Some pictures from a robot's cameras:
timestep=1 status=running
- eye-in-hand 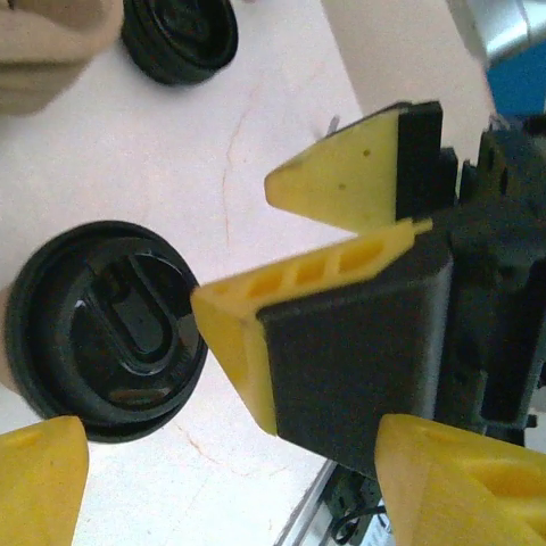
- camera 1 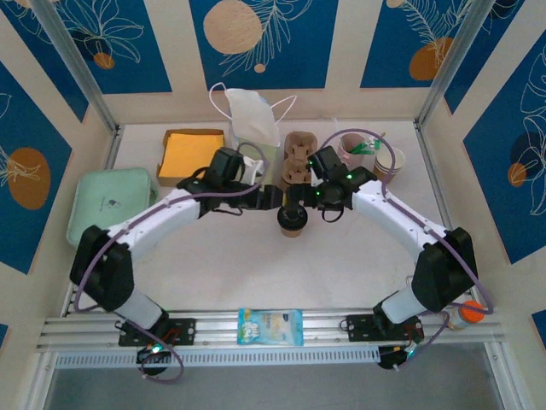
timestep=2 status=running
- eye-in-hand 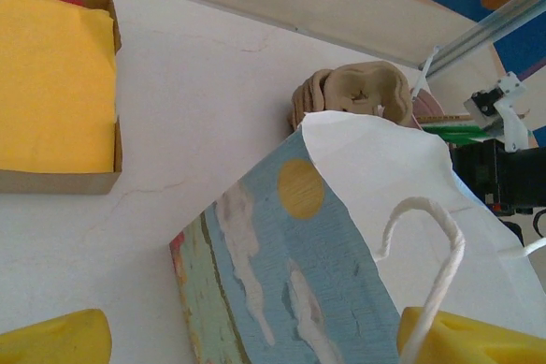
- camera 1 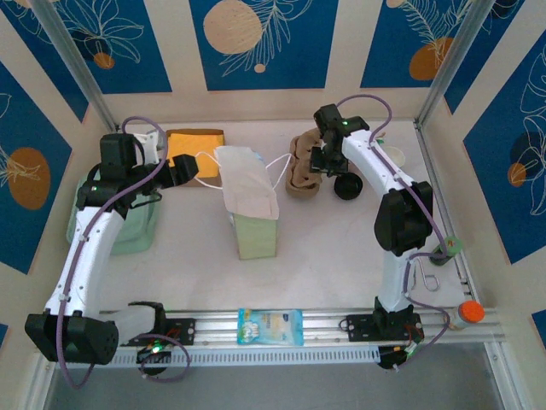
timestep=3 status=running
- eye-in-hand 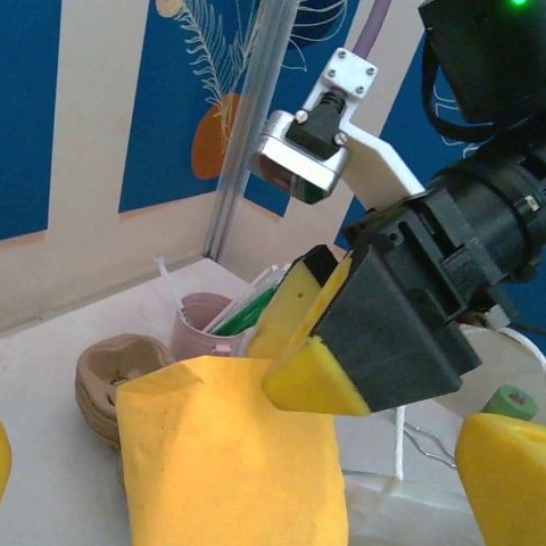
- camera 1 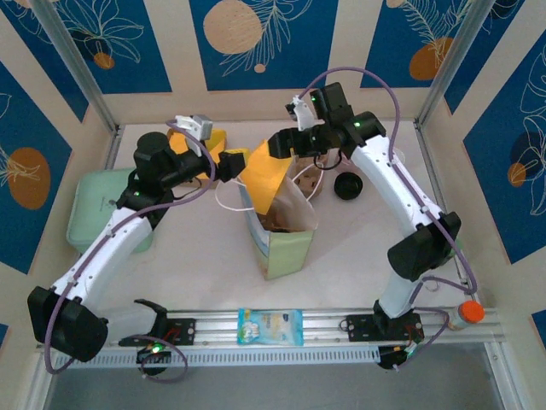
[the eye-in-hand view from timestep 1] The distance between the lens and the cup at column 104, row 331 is one hundred sixty-two millimetres.
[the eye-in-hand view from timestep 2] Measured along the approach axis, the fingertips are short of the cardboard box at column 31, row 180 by two hundred seven millimetres.
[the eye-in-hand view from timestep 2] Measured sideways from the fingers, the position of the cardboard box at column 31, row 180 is one hundred eighty-three millimetres to the left.
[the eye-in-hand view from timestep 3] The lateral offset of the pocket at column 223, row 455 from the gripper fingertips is two millimetres to the left.
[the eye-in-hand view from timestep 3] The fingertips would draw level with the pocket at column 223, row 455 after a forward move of sixty-one millimetres.
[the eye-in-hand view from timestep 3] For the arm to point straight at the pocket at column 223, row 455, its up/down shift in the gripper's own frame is seventy-three millimetres down.
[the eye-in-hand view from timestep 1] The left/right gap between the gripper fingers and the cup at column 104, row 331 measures forty-five millimetres to the left.
